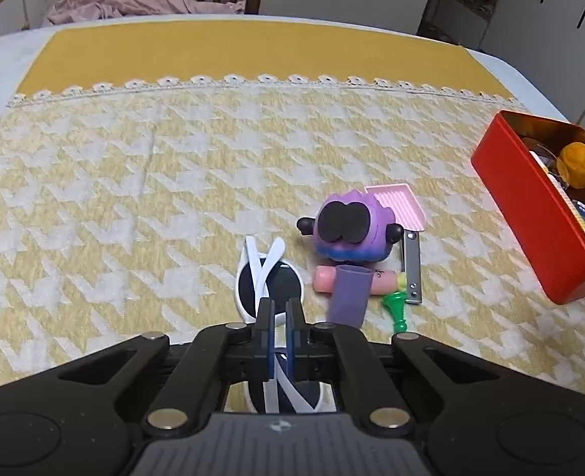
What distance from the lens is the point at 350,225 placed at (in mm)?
219

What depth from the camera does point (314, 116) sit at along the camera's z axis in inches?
13.99

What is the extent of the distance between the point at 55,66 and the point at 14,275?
0.286 meters

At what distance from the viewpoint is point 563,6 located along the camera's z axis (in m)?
1.492

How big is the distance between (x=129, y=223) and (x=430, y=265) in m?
0.218

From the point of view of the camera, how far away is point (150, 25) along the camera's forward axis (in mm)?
434

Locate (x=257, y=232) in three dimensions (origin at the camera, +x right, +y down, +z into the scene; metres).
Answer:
(-0.024, -0.004, 0.261)

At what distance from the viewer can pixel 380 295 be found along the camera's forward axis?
0.246 m

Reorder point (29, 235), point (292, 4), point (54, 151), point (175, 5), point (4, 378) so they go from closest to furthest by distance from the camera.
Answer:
point (4, 378) → point (29, 235) → point (54, 151) → point (175, 5) → point (292, 4)

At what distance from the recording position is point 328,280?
23.3 cm

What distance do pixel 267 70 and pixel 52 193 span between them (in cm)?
26.3

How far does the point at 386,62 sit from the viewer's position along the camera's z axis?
0.463 m

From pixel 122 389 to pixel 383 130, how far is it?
1.143ft

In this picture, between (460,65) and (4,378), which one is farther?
(460,65)

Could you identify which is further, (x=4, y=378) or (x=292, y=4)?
(x=292, y=4)

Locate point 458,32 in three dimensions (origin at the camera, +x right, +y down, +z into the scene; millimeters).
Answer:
(1326, -1590, 2467)

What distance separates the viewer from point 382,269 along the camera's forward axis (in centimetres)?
25.9

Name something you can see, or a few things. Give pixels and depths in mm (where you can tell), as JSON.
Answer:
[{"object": "red tin", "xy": [531, 203], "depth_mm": 283}, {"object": "white sunglasses", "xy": [272, 280]}]
